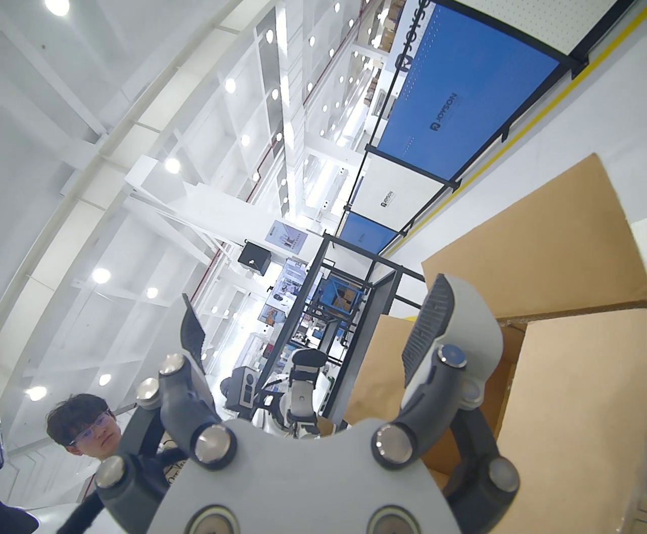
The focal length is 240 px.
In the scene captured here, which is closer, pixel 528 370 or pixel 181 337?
pixel 181 337

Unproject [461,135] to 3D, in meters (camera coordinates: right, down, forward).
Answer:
(1.403, -1.285, 2.159)

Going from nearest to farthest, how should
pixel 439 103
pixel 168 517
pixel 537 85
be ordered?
1. pixel 168 517
2. pixel 537 85
3. pixel 439 103

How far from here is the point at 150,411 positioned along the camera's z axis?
0.256 feet

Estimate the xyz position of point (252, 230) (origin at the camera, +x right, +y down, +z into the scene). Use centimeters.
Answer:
(-96.5, -64.2, 390.2)

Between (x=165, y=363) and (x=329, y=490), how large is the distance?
0.202 feet

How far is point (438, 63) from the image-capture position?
1722 millimetres

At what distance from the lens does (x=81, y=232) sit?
279.9 cm

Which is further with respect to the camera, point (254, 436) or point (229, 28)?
point (229, 28)

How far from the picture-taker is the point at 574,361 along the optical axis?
0.612 ft

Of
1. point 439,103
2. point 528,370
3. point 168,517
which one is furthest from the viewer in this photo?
point 439,103

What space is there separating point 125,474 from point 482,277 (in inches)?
14.65

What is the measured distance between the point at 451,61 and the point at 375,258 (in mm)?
1840

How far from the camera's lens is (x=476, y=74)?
1.67m

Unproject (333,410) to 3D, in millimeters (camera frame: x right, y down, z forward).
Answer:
(91, 599, 1059)

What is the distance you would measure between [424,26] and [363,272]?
3.08 m

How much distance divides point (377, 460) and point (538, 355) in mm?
257

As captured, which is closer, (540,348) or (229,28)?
(540,348)

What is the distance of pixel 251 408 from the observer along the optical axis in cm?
38.9

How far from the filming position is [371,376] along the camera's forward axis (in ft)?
1.52

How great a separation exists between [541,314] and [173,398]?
326mm

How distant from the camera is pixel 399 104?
7.055ft

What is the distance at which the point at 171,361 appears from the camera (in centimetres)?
8.0
